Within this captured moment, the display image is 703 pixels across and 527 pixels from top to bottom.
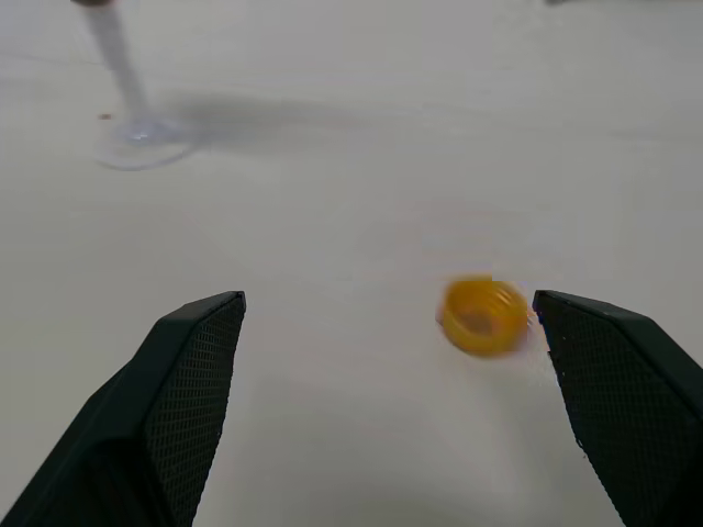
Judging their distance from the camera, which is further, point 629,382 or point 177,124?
point 177,124

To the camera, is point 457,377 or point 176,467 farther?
point 457,377

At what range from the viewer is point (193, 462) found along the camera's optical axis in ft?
0.231

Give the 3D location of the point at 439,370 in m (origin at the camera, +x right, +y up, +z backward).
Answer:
(0.031, -0.037, -0.148)

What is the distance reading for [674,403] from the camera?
0.199ft

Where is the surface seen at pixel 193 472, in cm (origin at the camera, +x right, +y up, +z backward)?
(-2.5, -3.5, -7.0)

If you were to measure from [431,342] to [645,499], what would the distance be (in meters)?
0.097

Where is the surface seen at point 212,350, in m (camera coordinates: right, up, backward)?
(-0.025, -0.016, -0.080)

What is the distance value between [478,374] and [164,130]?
24.8 cm

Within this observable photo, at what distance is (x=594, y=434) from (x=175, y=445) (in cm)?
7.3

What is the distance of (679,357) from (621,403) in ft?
0.038

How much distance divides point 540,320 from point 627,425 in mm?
34

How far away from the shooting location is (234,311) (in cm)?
9.5

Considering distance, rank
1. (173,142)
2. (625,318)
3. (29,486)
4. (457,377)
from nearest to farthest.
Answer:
(29,486)
(625,318)
(457,377)
(173,142)

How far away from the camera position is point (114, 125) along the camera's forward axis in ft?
0.940

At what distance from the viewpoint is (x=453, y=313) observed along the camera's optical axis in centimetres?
16.6

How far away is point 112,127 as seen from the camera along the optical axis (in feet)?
0.932

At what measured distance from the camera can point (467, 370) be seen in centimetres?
14.7

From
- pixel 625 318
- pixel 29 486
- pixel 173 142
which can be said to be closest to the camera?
pixel 29 486

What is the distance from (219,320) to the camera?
0.086 meters

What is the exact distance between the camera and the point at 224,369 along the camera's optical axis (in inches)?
3.45

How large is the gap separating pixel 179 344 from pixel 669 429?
0.074 metres

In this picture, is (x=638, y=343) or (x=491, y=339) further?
(x=491, y=339)
